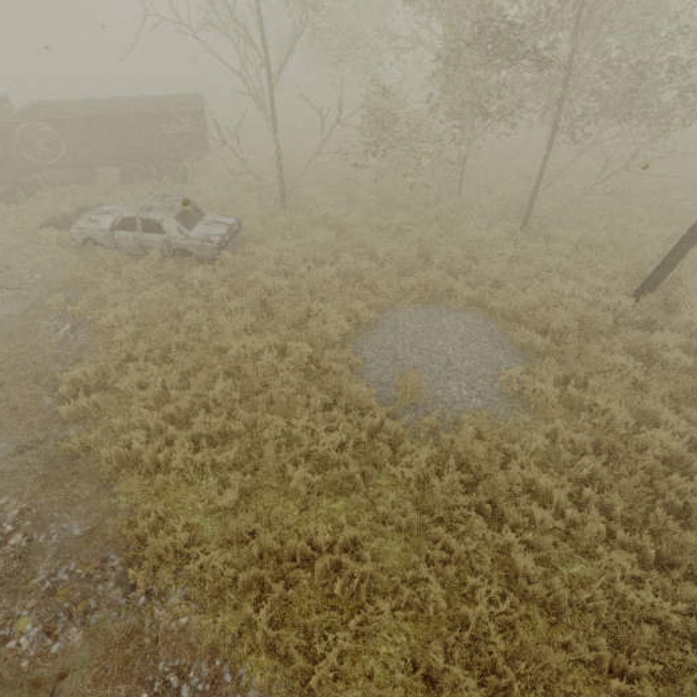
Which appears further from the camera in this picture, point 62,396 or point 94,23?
point 94,23

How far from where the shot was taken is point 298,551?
5.42m

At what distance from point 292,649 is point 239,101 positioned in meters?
25.5

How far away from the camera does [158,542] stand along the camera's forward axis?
17.8 ft

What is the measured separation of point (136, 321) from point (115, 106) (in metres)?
11.0

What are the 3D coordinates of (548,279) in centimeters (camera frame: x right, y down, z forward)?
(473, -168, 1036)

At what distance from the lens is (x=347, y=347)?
8055mm

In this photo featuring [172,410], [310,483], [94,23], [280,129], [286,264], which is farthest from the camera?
[94,23]

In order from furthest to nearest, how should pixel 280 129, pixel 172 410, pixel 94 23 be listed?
pixel 94 23 > pixel 280 129 > pixel 172 410

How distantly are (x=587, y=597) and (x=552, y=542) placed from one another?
0.62m

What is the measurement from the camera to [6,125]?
13.3 metres

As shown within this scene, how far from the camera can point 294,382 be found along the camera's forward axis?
7670 mm

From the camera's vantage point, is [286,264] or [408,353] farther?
[286,264]

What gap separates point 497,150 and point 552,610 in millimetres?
17285

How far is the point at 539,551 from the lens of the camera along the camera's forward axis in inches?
227

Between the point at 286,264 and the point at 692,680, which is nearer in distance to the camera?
the point at 692,680

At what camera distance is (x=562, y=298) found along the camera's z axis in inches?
387

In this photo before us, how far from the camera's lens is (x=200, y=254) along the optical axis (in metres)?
10.7

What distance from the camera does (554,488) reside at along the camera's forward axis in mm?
6207

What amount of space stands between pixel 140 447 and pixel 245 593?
8.86ft

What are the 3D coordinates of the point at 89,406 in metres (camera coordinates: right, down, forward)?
(-4.34, 0.96, 7.03)
